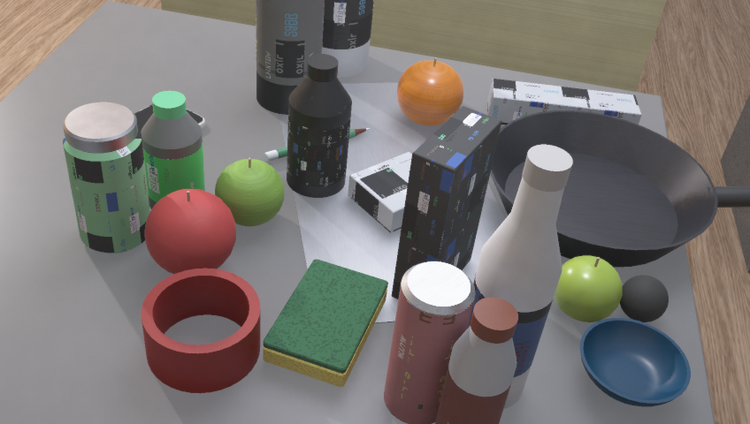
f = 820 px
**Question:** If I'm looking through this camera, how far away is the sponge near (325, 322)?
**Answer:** Around 68.6 centimeters.

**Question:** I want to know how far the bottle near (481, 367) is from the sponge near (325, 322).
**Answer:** 17.6 centimeters or so.

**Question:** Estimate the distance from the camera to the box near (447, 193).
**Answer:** Close to 65.0 centimeters.

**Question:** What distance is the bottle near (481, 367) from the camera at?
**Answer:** Depth: 55.1 centimeters.

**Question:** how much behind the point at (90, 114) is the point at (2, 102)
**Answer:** 23.1 centimeters behind.

